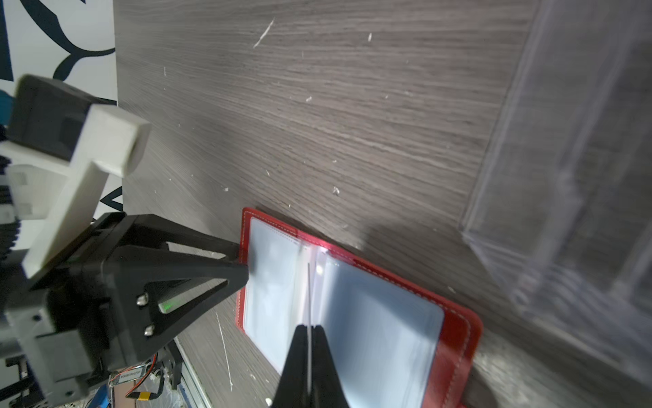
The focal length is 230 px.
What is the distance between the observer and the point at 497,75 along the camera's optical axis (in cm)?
7.8

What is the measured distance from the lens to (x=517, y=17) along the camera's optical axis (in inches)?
2.91

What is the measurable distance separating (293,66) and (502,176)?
0.394 ft

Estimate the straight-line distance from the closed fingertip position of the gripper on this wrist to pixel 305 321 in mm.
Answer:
58

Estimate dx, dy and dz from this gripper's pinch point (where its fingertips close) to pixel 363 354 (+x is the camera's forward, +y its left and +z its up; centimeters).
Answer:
(2.7, -2.8, -2.4)

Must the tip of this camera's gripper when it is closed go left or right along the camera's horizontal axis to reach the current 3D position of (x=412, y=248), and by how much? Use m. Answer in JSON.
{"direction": "right", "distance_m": 0.046}

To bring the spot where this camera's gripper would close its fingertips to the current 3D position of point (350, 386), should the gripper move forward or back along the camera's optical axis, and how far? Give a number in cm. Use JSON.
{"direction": "forward", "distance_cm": 3.3}

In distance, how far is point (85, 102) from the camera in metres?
0.11

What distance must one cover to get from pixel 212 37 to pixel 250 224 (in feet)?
0.50

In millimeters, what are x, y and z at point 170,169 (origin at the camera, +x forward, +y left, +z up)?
(289, 180, 44)

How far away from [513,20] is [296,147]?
105 millimetres

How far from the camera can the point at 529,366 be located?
3.20 inches

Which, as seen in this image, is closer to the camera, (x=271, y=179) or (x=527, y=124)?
(x=527, y=124)

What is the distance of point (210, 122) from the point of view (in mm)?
210

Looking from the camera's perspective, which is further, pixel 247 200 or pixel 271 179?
pixel 247 200

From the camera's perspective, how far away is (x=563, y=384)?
0.250 feet

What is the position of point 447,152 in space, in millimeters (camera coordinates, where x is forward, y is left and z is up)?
(91, -53, 20)

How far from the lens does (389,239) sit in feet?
0.36

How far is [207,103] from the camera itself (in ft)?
0.69

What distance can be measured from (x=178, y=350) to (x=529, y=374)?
1.324ft

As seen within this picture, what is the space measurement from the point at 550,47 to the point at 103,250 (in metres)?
0.21

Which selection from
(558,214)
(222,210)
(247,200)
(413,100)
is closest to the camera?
(558,214)

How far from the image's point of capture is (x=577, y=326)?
0.238 ft

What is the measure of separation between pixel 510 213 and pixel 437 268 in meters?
0.03

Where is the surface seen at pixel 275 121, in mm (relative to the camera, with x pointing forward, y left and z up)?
(153, 25, 53)

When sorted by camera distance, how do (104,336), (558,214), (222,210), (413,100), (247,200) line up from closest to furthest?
(558,214), (413,100), (104,336), (247,200), (222,210)
